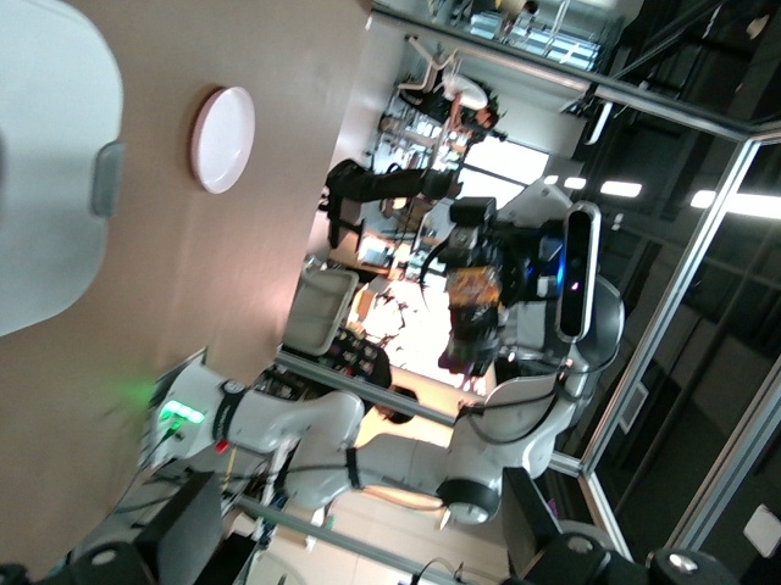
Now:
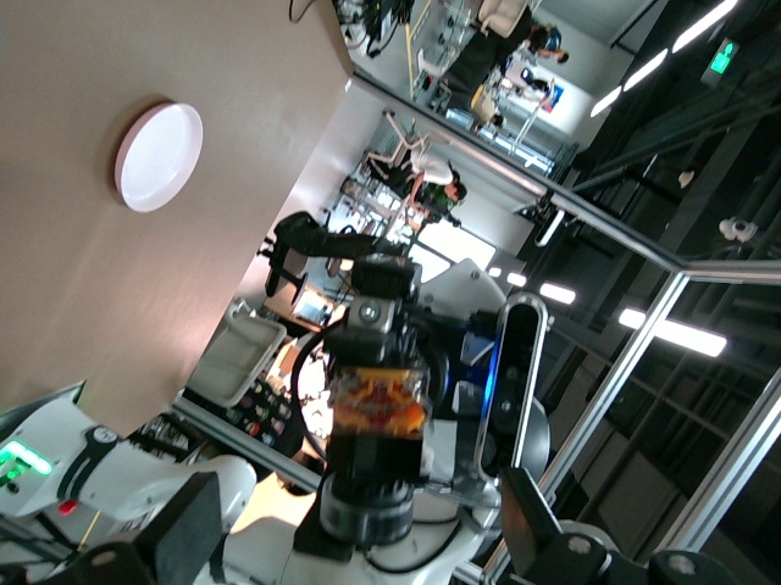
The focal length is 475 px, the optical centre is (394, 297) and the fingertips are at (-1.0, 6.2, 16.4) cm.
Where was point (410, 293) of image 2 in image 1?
[485, 219]
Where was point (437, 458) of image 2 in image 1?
[528, 330]
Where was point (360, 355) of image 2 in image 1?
[458, 262]
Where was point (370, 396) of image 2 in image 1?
[466, 284]
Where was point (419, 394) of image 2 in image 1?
[493, 279]
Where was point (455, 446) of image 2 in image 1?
[544, 322]
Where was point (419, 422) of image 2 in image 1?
[495, 300]
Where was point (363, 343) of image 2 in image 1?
[458, 256]
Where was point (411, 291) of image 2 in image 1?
[487, 218]
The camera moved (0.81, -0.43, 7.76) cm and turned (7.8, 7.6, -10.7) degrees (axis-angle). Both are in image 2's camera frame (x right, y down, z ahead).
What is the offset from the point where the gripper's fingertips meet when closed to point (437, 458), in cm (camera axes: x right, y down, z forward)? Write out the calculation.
Match in image 1: (528, 330)
Lens distortion: small
Corrected for the turn = (528, 330) rotated by (-7.8, -7.6, 10.7) degrees = (450, 413)
Parallax in y = 413 - 458 = -45 px
Pixels from centre = 413 - 297 = 116 px
Depth = (focal length * move down - pixels from centre * move ahead) / parallax = (475 * (-0.43) - 116 * 7.76) / (-45) = (-204.25 - 900.16) / (-45) = -1104.41 / (-45) = 24.5 cm
Right of the camera = (x - centre x) * depth / focal length = (437 - 394) * 24.5 / 475 = 2.2 cm
Down from the camera = (y - centre y) * depth / focal length = (458 - 297) * 24.5 / 475 = 8.3 cm
From the fingertips = (right, down, depth) - fingertips = (2.2, 8.3, 24.5) - (-1.0, 6.2, 16.4) = (3.2, 2.1, 8.1) cm
Between the fingers? no
